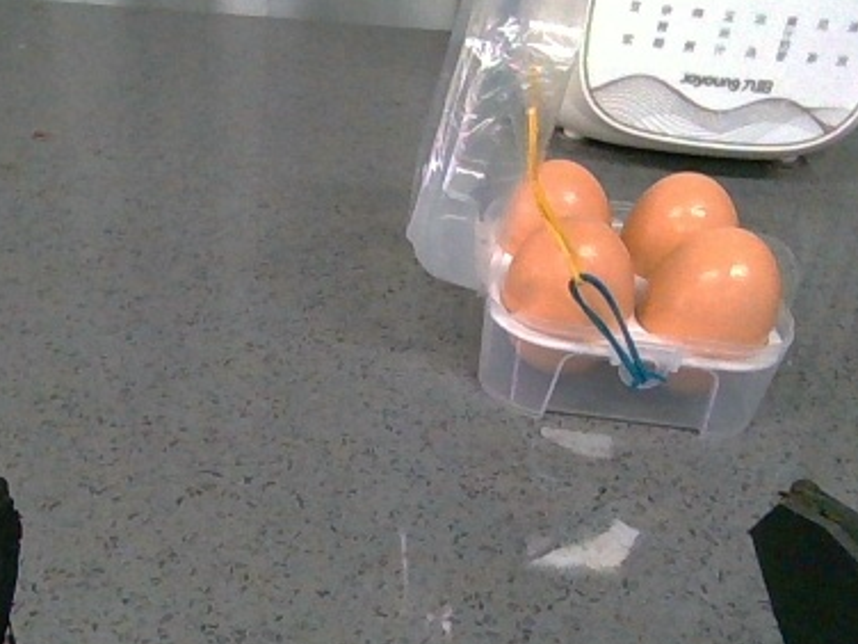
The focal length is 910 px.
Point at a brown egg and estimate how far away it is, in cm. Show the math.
Position in the image: (715, 291)
Edges: (709, 342), (713, 230)
Size in pixels = sqrt((713 - 709)^2 + (342 - 230)^2) = 112 px
Physical size: about 3.9 cm
Depth = focal length * physical size / size in pixels = 910 * 3.9 / 112 = 31.7 cm
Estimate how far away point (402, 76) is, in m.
0.662
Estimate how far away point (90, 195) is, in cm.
45.5
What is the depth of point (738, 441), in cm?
31.2
